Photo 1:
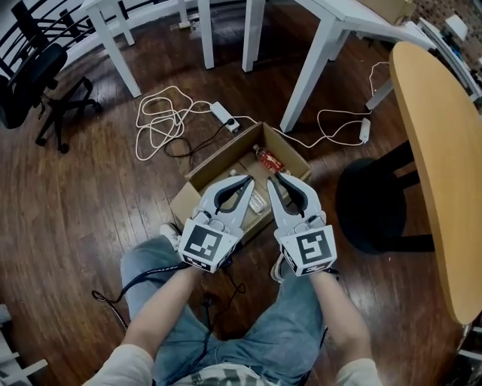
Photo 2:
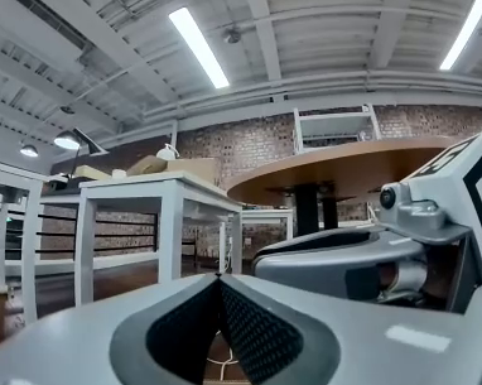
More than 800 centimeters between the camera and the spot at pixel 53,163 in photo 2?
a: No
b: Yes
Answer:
a: No
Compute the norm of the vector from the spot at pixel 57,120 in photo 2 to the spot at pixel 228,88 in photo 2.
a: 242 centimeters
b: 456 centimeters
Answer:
b: 456 centimeters
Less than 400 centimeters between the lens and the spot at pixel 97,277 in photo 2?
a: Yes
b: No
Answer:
a: Yes
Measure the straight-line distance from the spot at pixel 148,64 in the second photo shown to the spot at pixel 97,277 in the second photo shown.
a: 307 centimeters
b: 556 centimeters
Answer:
a: 307 centimeters
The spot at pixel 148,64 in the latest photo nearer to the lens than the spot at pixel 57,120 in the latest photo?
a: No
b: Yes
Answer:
b: Yes
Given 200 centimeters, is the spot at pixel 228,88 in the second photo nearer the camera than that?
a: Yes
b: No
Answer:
b: No
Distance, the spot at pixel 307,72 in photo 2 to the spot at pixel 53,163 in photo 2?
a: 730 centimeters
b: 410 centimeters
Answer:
a: 730 centimeters
